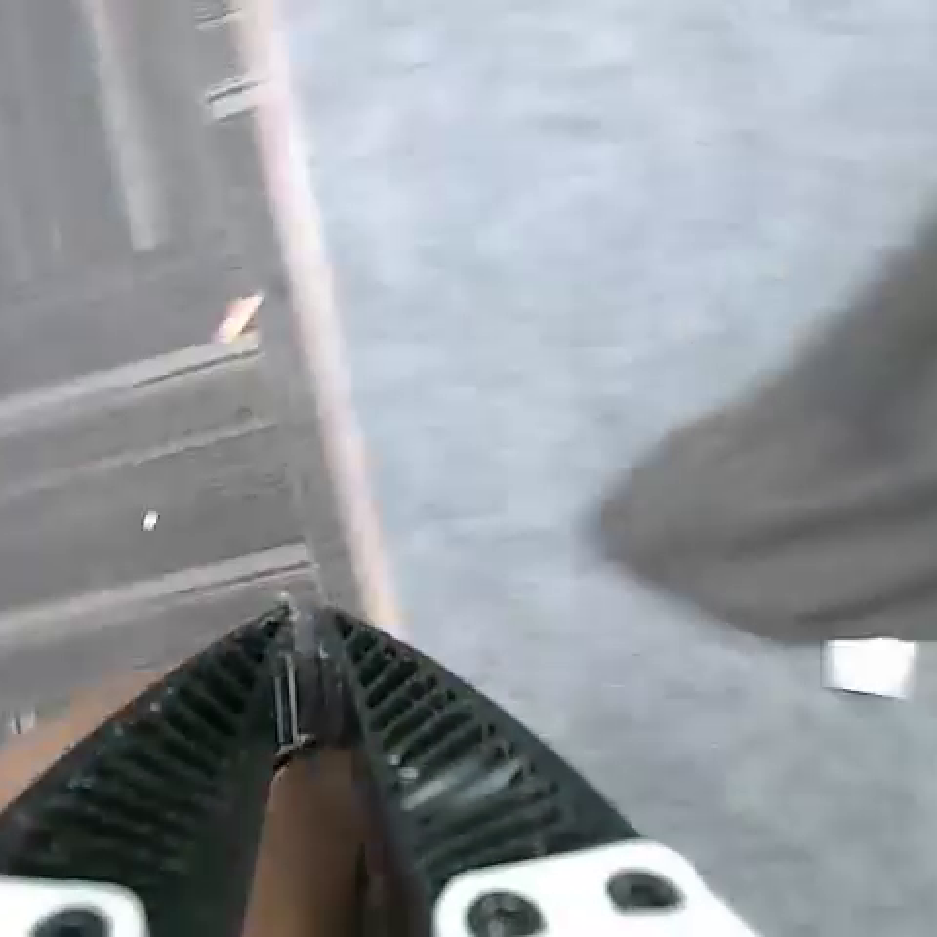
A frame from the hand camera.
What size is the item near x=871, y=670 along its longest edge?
2.1 cm
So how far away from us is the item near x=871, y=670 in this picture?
21.5 cm
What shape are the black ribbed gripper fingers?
They are curved and taper together to a point.
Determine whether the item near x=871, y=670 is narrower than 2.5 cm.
yes
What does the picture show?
A blurry view past a black ribbed gripper shows a grey grooved surface on the left, a pale bluish-grey surface on the right, and a dark grey-brown shape at the right edge with a small white piece below it.
